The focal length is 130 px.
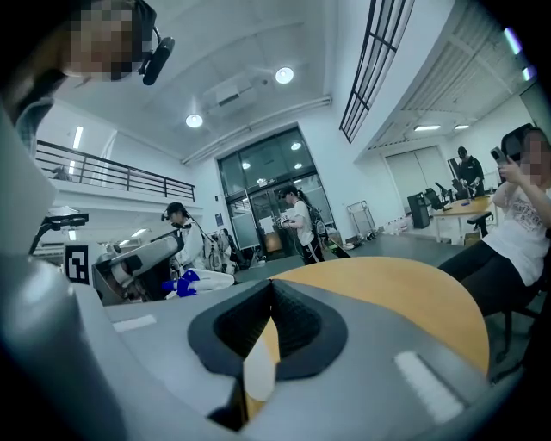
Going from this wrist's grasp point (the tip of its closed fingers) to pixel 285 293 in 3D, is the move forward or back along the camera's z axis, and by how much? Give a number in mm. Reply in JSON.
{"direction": "back", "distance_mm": 25}

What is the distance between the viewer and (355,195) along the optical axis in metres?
2.857

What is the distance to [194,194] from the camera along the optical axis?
3834 millimetres

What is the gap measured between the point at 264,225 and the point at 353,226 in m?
2.295

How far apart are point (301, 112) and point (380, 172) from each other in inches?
108.24

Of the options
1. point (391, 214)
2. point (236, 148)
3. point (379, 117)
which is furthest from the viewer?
point (236, 148)

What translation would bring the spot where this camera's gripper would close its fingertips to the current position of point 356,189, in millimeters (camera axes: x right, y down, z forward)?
(1981, -762, 2738)

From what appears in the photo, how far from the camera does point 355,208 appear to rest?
9.295 ft

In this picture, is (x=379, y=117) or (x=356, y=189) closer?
(x=379, y=117)

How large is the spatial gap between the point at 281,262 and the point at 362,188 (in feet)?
8.720

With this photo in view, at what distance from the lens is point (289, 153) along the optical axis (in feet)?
11.479

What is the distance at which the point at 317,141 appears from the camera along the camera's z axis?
3.072m

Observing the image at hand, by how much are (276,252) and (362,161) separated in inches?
130.04

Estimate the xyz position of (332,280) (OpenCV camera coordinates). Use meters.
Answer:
(0.219, 0.242, 0.453)

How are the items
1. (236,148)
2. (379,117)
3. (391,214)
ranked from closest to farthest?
(379,117), (391,214), (236,148)

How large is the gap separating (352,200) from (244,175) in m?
3.071

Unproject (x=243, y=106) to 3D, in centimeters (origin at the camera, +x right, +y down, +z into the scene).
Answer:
(-88.9, -302.0, 282.1)

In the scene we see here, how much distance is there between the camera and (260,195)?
12.021 feet

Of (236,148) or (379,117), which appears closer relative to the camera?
(379,117)

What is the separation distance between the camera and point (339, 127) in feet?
9.324

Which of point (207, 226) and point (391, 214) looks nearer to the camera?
point (391, 214)

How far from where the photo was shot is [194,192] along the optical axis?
3.844 meters

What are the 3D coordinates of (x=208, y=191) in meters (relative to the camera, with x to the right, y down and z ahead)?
(-2.098, -0.823, 3.747)

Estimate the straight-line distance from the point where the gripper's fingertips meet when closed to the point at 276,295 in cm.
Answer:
1.8

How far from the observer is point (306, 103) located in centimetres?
280.8

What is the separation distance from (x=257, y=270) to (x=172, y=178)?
349.4 centimetres

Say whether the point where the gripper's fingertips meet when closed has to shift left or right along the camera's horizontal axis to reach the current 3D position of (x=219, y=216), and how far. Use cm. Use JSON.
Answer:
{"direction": "left", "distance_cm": 168.6}
